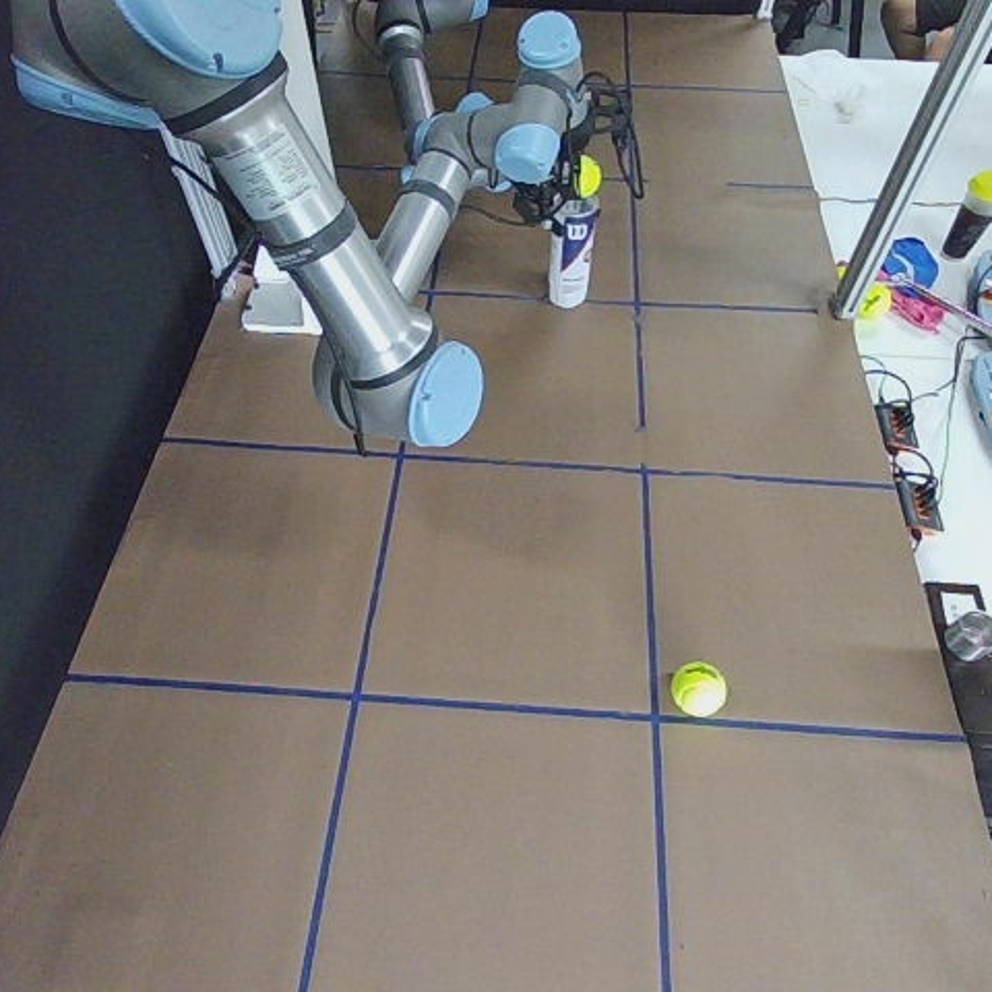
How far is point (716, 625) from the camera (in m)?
1.085
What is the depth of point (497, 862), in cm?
91.0
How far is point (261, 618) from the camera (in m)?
1.090
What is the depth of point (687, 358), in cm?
139.0
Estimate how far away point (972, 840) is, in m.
0.923
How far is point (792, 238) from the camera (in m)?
1.583
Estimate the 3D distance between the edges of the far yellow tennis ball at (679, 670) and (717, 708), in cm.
6.8
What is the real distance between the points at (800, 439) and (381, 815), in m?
0.876
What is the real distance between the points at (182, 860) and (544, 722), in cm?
46.7
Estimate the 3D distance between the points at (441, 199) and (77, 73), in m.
0.466
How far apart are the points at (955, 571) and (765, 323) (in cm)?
54.3
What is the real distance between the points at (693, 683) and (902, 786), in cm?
28.7
